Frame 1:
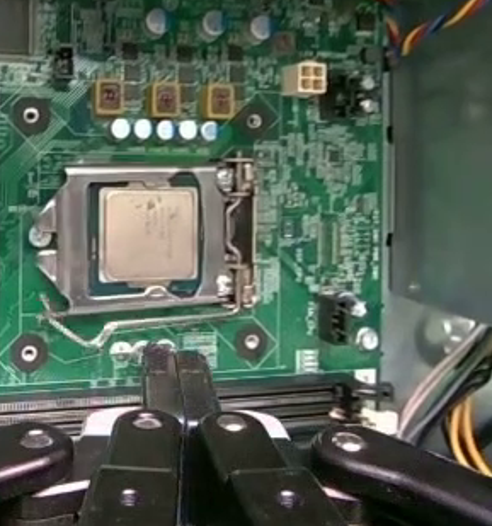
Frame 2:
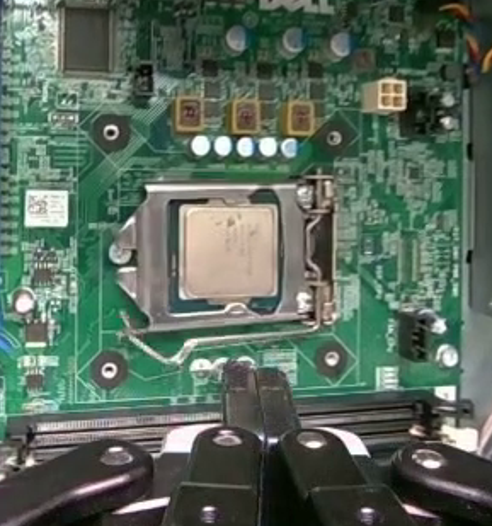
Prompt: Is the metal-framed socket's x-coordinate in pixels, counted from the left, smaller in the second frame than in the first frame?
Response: no

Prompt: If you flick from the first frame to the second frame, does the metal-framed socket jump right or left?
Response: right

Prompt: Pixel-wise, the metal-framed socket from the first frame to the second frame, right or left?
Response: right

